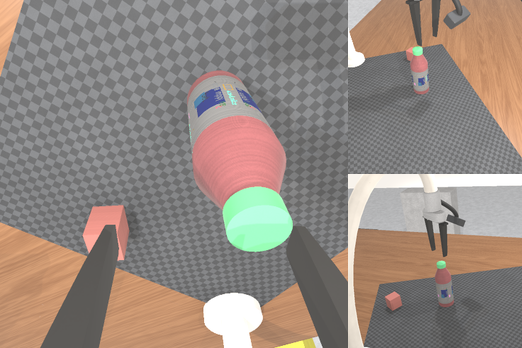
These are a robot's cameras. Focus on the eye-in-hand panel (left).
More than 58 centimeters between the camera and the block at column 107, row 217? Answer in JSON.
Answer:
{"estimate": false}
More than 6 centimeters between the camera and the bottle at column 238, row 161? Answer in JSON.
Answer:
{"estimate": true}
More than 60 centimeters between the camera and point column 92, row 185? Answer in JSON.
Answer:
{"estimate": false}
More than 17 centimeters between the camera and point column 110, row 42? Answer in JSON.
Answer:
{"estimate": true}
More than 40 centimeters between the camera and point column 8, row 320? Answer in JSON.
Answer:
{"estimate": true}
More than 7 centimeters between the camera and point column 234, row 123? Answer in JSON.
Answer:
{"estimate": true}
